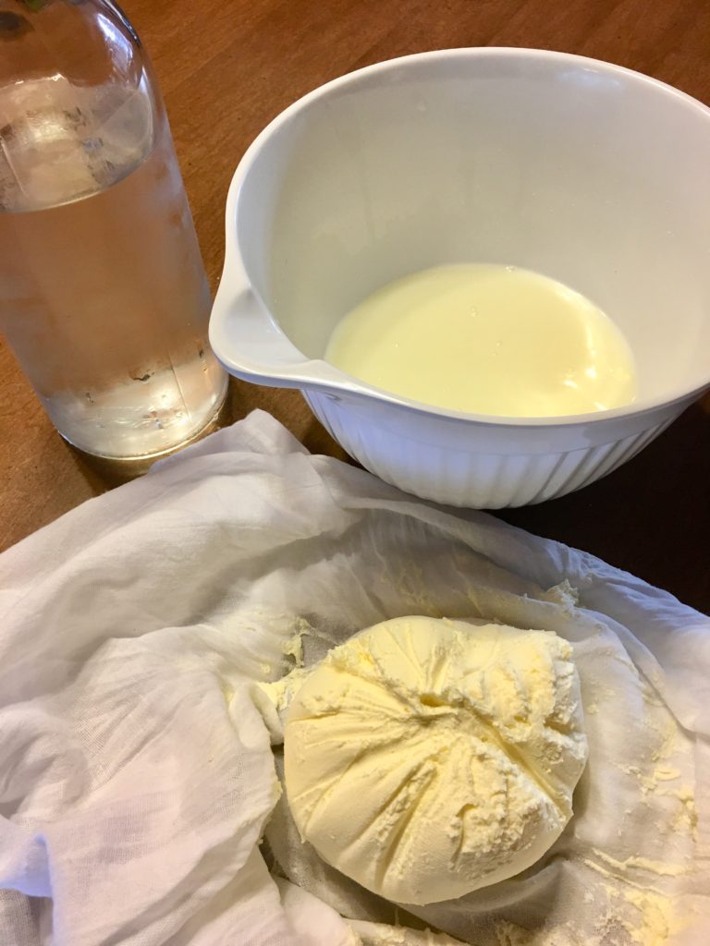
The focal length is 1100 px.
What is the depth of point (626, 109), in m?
0.395
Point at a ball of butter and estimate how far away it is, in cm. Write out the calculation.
Location: (434, 756)
Opposite edges: (296, 818), (577, 691)
Apparent span = √((577 − 296)² + (818 − 691)²) = 308 px
True span ≈ 9.5 cm
Depth = focal length × true span ÷ apparent span = 1100 × 9.5 ÷ 308 = 33.9 cm
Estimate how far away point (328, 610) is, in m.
0.384
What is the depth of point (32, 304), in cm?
36.4
